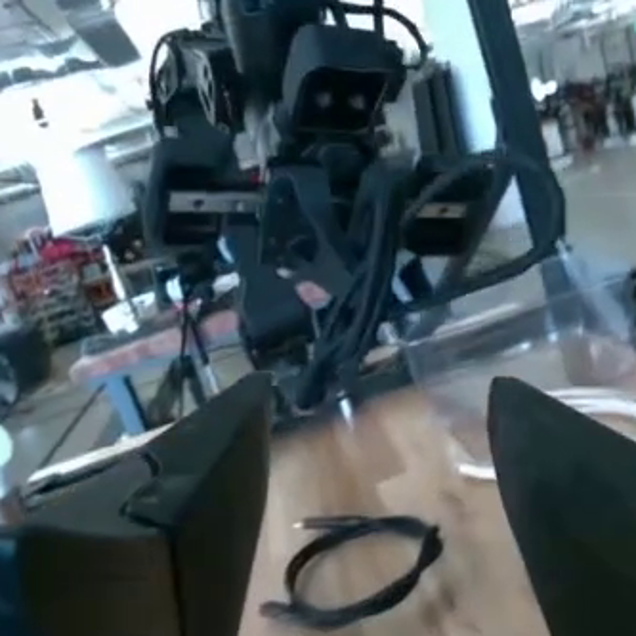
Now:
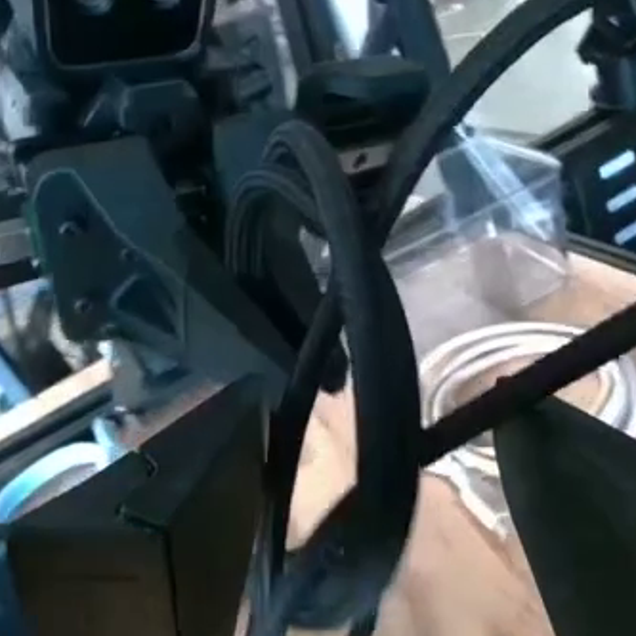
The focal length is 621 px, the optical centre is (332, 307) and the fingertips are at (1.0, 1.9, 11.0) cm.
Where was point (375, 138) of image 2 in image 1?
[456, 200]
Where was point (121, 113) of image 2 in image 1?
[320, 155]
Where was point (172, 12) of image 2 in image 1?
[359, 112]
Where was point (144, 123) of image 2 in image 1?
[329, 162]
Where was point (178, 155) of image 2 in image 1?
[341, 183]
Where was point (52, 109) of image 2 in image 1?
[287, 146]
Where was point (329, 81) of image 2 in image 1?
[434, 160]
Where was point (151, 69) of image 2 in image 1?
[340, 136]
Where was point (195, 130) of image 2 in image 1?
[353, 172]
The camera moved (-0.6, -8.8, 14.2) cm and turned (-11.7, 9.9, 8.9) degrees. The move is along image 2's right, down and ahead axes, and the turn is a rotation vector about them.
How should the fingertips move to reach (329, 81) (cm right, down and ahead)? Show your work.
In image 1: (434, 160)
Lens distortion: small
Without the rotation = (434, 160) rotated by (11.7, -9.9, -8.9) degrees = (294, 13)
Disparity in y = 13 − 81 = -68 px
Pixels from centre = 13 − 307 = -294 px
Depth = (focal length × move down − pixels from centre × move ahead) / disparity = (621 × (-8.8) − (-294) × 14.2) / (-68) = (-5464.8 − (-4174.8)) / (-68) = -1290 / (-68) = 19.0 cm
Right of the camera = (x − centre x) × depth / focal length = (329 − 332) × 19.0 / 621 = -0.1 cm
Down from the camera = (y − centre y) × depth / focal length = (81 − 307) × 19.0 / 621 = -6.9 cm
Offset = (right, down, depth) − fingertips = (-0.1, -6.9, 19.0) − (1.0, 1.9, 11.0) = (-1.1, -8.8, 8.0) cm
Is that point where the fingertips would close? no
